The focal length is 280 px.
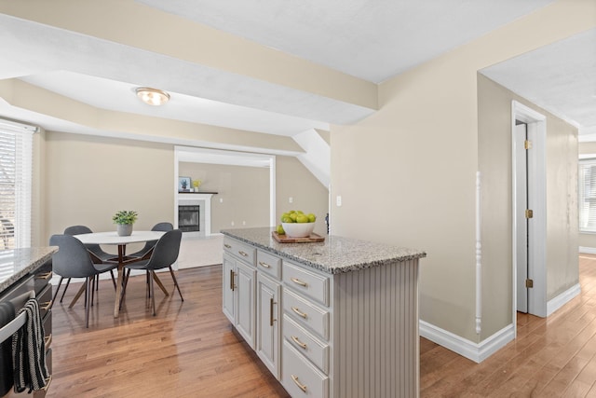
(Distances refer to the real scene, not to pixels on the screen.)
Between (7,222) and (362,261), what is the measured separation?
14.0ft

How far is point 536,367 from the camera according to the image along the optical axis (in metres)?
1.93

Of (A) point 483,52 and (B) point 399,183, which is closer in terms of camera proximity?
(A) point 483,52

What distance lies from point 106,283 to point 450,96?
467cm

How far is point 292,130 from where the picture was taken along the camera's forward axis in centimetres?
510

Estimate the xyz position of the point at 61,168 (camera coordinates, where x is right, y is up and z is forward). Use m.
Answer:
(-3.33, 0.43, 3.98)

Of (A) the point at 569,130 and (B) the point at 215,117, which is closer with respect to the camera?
(A) the point at 569,130

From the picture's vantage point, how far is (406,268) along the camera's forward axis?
59.3 inches

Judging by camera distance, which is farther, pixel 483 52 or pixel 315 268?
pixel 483 52

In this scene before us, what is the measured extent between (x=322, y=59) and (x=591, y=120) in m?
3.30

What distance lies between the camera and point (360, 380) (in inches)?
52.8

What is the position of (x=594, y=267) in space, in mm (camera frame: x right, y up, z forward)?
(4833, -1123, 4594)

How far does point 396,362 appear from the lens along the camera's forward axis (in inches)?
58.1

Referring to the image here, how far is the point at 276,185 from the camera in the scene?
614cm

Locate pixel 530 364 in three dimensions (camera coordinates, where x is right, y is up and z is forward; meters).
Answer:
(1.62, -1.15, 1.96)

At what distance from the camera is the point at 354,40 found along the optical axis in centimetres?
209

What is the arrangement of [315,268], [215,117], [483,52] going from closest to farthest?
[315,268] < [483,52] < [215,117]

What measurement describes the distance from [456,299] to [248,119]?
361cm

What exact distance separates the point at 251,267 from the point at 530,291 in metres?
2.84

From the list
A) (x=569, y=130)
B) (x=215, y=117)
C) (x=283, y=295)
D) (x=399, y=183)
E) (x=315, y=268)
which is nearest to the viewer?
(x=315, y=268)

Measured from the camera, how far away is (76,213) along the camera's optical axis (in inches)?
160

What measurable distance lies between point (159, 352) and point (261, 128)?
3.72 metres

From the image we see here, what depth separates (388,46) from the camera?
2.16 m
